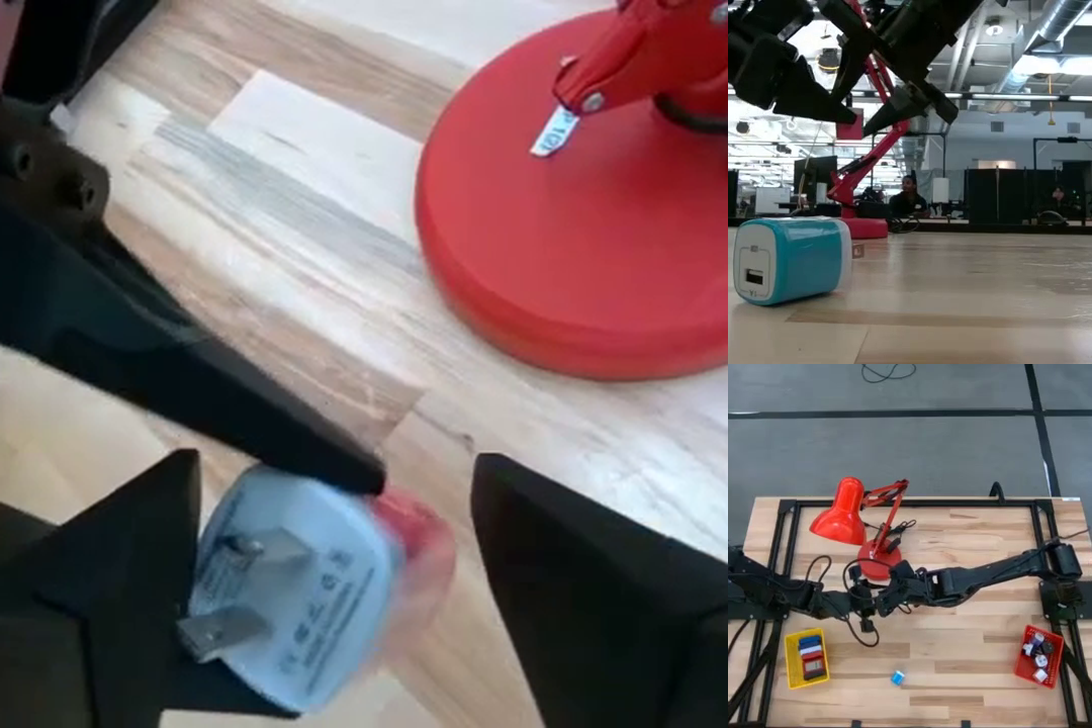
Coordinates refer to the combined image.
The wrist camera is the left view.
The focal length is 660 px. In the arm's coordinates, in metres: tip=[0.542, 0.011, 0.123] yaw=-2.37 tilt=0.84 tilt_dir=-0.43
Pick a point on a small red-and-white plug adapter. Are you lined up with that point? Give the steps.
Small red-and-white plug adapter: at (308, 579)
Spot straight below the gripper: (340, 479)
Offset right in the image ≈ 0.000 m
Offset up in the image ≈ -0.018 m
Image right, in the arm's axes = (cos(yaw), sin(yaw)) = (cos(-2.37), sin(-2.37)) = (-0.717, -0.697)
Image up, in the arm's axes = (-sin(yaw), cos(yaw)) = (0.697, -0.717)
Move = offset right × image right + offset up × image up = 0.000 × (-0.717, -0.697) + (-0.018) × (0.697, -0.717) = (-0.013, 0.013) m
Goal = tip + move = (0.542, 0.011) + (-0.013, 0.013) = (0.529, 0.024) m
Length of the move = √((-0.013)² + 0.013²) = 0.018 m
Lined up (within 0.02 m)? 0.018 < 0.02, so yes
